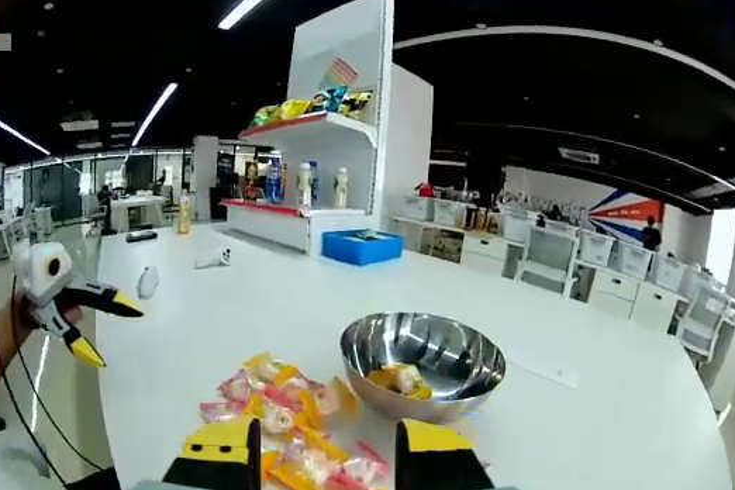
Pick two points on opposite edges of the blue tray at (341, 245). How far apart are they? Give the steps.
Actual span ≈ 30.9 cm
Edge pixels: (321, 247), (401, 247)
Span in pixels = 401 − 321 = 80 px
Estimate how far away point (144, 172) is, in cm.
554.8
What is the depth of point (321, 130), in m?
1.098
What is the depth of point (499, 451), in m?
0.265
